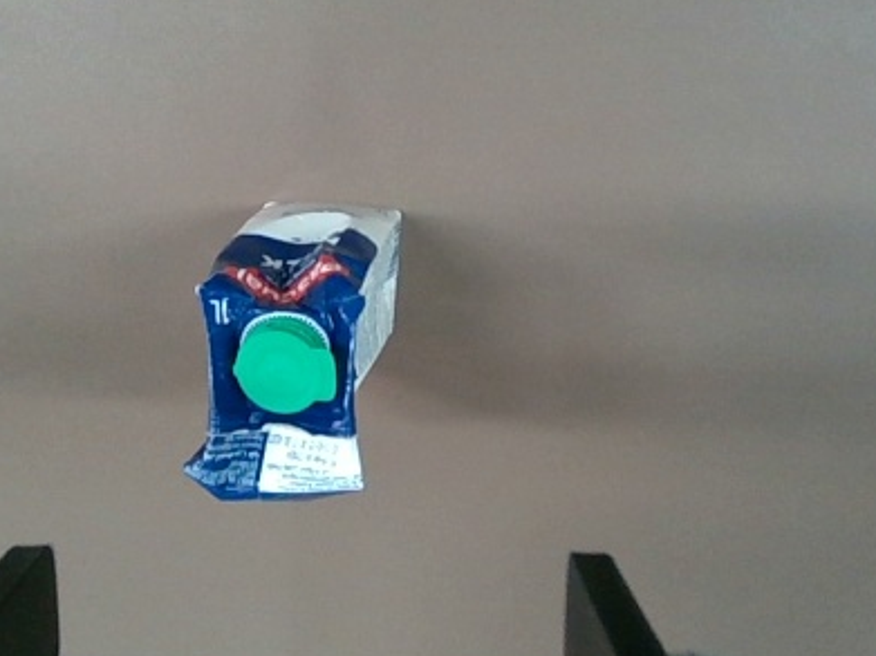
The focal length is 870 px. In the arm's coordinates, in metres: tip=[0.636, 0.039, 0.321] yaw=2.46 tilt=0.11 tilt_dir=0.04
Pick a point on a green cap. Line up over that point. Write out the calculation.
Green cap: at (285, 368)
Where the gripper would land: (397, 265)
Offset right in the image ≈ -0.028 m
Offset up in the image ≈ 0.000 m
Image right, in the arm's axes = (cos(yaw), sin(yaw)) = (cos(2.46), sin(2.46)) = (-0.777, 0.630)
Image up, in the arm's axes = (-sin(yaw), cos(yaw)) = (-0.630, -0.777)
Move = offset right × image right + offset up × image up = -0.028 × (-0.777, 0.630) + 0.000 × (-0.630, -0.777) = (0.022, -0.018) m
Goal = tip + move = (0.636, 0.039) + (0.022, -0.018) = (0.658, 0.021) m
Length of the move = √(0.022² + (-0.018)²) = 0.028 m
Lined up to begin with (within 0.02 m)? 0.028 ≥ 0.02, so no
